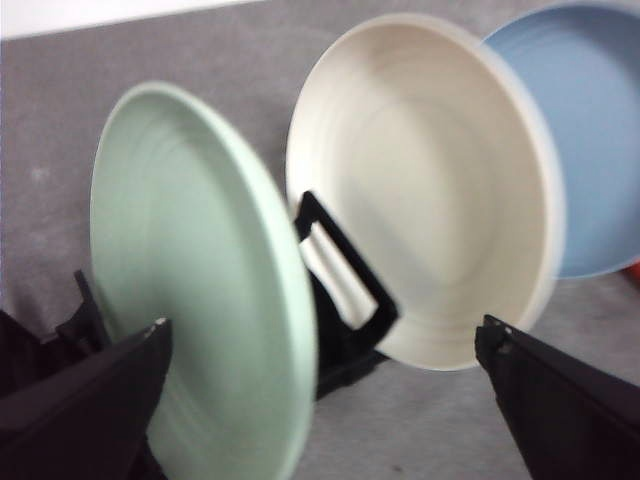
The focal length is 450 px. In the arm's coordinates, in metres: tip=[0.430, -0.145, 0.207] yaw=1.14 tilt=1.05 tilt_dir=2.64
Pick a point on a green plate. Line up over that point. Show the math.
Green plate: at (194, 244)
Spot straight below the gripper: (312, 390)
Gap right in the image ≈ -0.063 m
Gap up in the image ≈ 0.091 m
Image right, in the arm's axes = (cos(yaw), sin(yaw)) = (cos(1.14), sin(1.14)) = (0.418, 0.909)
Image up, in the arm's axes = (-sin(yaw), cos(yaw)) = (-0.909, 0.418)
Move = gap right × image right + gap up × image up = -0.063 × (0.418, 0.909) + 0.091 × (-0.909, 0.418) = (-0.109, -0.019) m
New position = tip + move = (0.430, -0.145) + (-0.109, -0.019) = (0.321, -0.164) m
Length of the move = √((-0.109)² + (-0.019)²) = 0.111 m
Lined up to begin with (within 0.02 m)? 0.111 ≥ 0.02, so no
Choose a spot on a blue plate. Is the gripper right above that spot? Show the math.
Blue plate: at (574, 54)
Spot straight below the gripper: (312, 390)
Gap right in the image ≈ 0.194 m
Gap up in the image ≈ 0.265 m
Image right, in the arm's axes = (cos(yaw), sin(yaw)) = (cos(1.14), sin(1.14)) = (0.418, 0.909)
Image up, in the arm's axes = (-sin(yaw), cos(yaw)) = (-0.909, 0.418)
Move = gap right × image right + gap up × image up = 0.194 × (0.418, 0.909) + 0.265 × (-0.909, 0.418) = (-0.160, 0.287) m
New position = tip + move = (0.430, -0.145) + (-0.160, 0.287) = (0.270, 0.142) m
Length of the move = √((-0.160)² + 0.287²) = 0.329 m
Lined up (within 0.02 m)? 0.329 ≥ 0.02, so no
